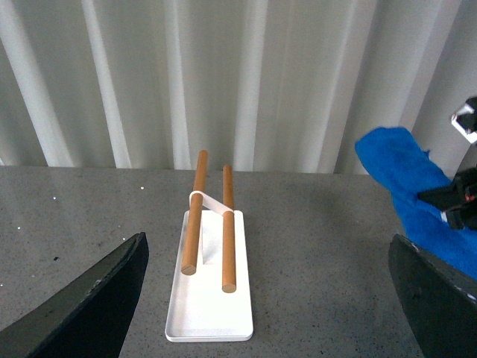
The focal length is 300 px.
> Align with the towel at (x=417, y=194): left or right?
Pretty sure it's right.
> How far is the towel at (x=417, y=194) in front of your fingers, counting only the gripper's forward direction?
I'd say 18.8 cm.
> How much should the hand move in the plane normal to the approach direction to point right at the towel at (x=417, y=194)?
You'd move 18.2 cm to the right and 9.7 cm down.
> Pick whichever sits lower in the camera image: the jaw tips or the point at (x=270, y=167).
The jaw tips are lower in the camera image.
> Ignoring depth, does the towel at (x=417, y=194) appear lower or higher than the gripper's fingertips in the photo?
In the photo, the towel at (x=417, y=194) appears higher than the gripper's fingertips.
